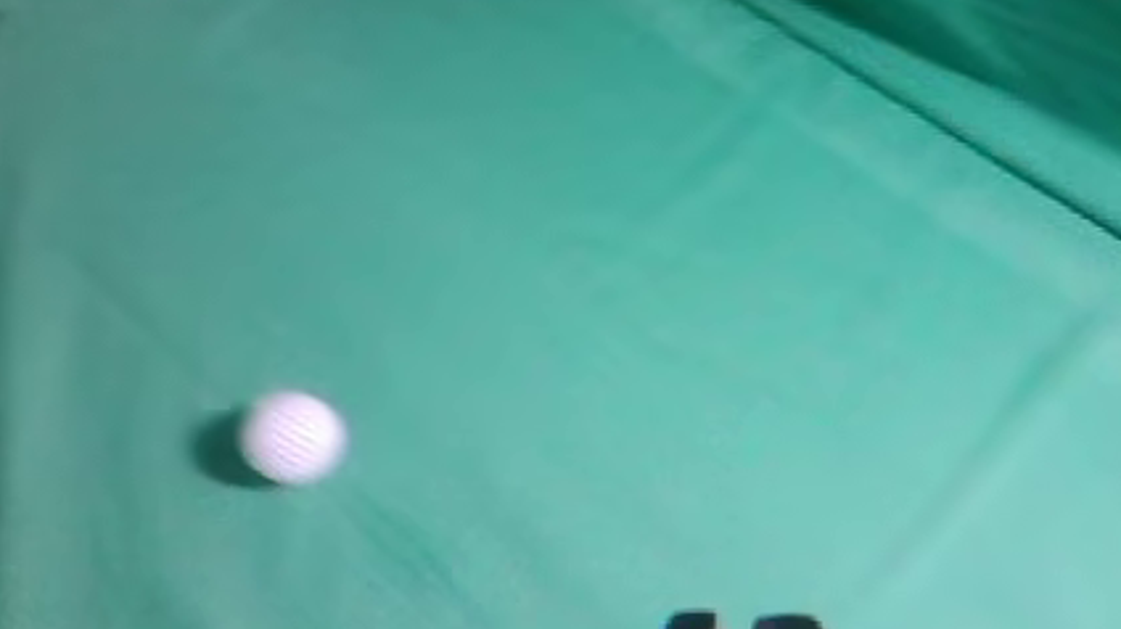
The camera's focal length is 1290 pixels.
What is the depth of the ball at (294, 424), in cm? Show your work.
Real span ≈ 4.1 cm
Opposite edges: (294, 392), (294, 484)
Apparent span = 484 - 392 = 92 px
Distance from the camera = focal length * real span / apparent span = 1290 * 4.1 / 92 = 57.5 cm
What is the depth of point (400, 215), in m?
0.70
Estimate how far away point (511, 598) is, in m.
0.58
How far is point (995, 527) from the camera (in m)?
0.60
